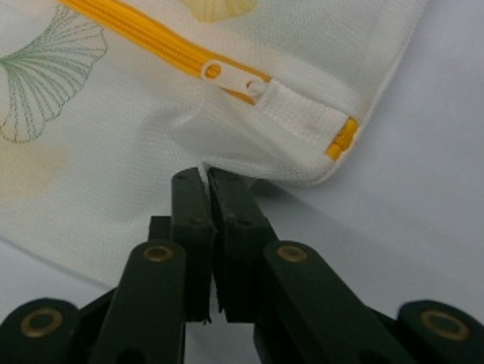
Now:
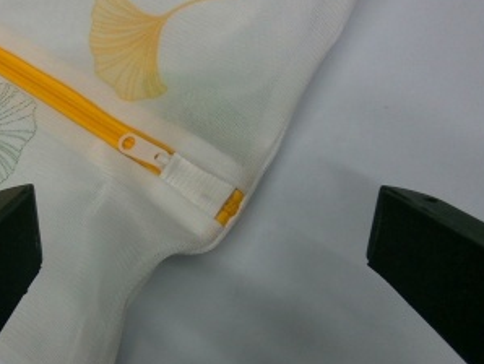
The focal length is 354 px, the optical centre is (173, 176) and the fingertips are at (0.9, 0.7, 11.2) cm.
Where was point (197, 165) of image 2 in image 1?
[300, 92]
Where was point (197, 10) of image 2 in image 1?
out of view
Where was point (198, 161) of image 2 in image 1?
[301, 87]
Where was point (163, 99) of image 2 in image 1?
[251, 17]
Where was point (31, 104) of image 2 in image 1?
[97, 26]
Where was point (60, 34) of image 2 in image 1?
out of view
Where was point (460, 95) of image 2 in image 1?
out of view
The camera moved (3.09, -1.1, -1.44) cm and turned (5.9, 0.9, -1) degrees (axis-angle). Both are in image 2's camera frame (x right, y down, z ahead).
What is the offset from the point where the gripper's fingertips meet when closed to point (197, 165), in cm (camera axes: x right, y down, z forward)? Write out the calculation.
Same point in image 1: (300, 92)
Lens distortion: small
Without the rotation = (300, 92) rotated by (-5.9, -0.9, 1) degrees = (293, 132)
Disparity in x = 293 - 197 = 96 px
Pixels from centre = 293 - 173 = 120 px
Depth = (focal length * move right - pixels from centre * move ahead) / disparity = (354 * 3.09 - 120 * (-1.44)) / 96 = (1093.86 - (-172.8)) / 96 = 1266.66 / 96 = 13.2 cm
Right of the camera = (x - centre x) * depth / focal length = (197 - 173) * 13.2 / 354 = 0.9 cm
Down from the camera = (y - centre y) * depth / focal length = (165 - 176) * 13.2 / 354 = -0.4 cm
Offset = (right, down, depth) - fingertips = (0.9, -0.4, 13.2) - (0.9, 0.7, 11.2) = (0.0, -1.1, 2.0) cm
Between the fingers? no
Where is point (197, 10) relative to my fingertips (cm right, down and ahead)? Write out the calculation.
Same point in image 1: out of view, so can't triangulate
Estimated depth ~ 14.4 cm
Right of the camera = (x - centre x) * depth / focal length = (197 - 173) * 14.4 / 354 = 1.0 cm
Down from the camera = (y - centre y) * depth / focal length = (10 - 176) * 14.4 / 354 = -6.8 cm
Offset = (right, down, depth) - fingertips = (1.0, -6.8, 14.4) - (0.9, 0.7, 11.2) = (0.1, -7.5, 3.2) cm
Between the fingers? no
